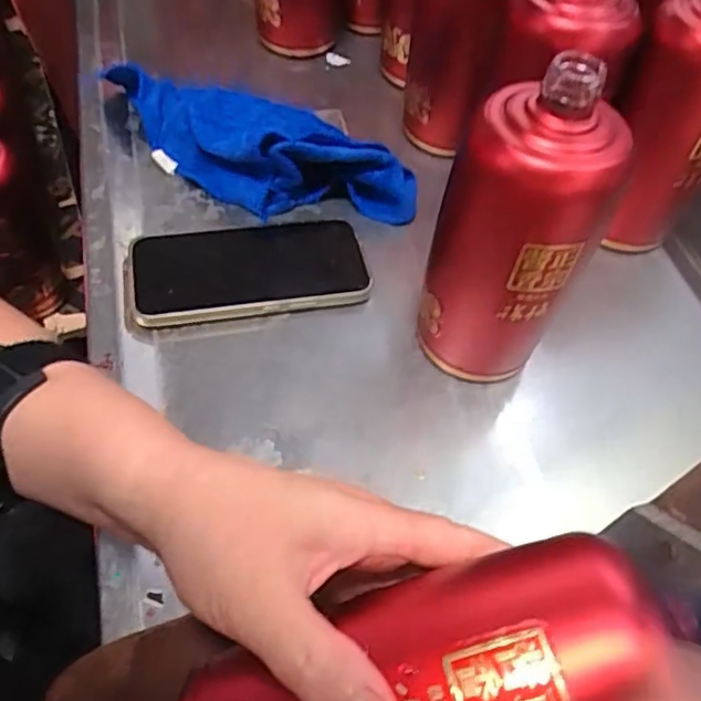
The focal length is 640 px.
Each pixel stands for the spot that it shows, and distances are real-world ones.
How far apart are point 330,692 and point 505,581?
2.86 inches

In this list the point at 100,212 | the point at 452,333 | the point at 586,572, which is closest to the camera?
the point at 586,572

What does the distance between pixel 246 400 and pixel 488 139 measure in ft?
0.691

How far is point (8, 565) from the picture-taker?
1.281 feet

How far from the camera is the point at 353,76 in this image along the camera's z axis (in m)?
0.608

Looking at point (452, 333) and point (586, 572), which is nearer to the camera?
point (586, 572)

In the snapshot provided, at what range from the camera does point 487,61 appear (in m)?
0.426

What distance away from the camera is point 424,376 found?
16.27 inches

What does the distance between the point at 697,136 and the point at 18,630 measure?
1.638ft

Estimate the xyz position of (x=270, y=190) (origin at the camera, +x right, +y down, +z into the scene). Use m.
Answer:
(-0.058, -0.116, 0.469)

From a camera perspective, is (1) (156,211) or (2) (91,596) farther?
(1) (156,211)

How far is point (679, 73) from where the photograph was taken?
15.38 inches

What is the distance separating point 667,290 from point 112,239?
0.417 meters

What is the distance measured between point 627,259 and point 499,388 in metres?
0.170

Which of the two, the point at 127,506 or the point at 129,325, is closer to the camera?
the point at 127,506

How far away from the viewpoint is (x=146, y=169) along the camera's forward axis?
50.0 centimetres

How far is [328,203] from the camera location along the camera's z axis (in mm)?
491

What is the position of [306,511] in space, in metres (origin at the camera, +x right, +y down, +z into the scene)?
(-0.016, 0.058, 0.233)

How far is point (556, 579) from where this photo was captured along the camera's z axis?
0.721ft

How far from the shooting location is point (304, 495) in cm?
23.8

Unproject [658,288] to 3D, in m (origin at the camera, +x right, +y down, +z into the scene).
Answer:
(0.240, -0.049, 0.502)

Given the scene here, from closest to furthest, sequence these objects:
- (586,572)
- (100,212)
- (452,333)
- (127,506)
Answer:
(586,572) → (127,506) → (452,333) → (100,212)

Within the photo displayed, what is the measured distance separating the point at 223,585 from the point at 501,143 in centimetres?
22.2
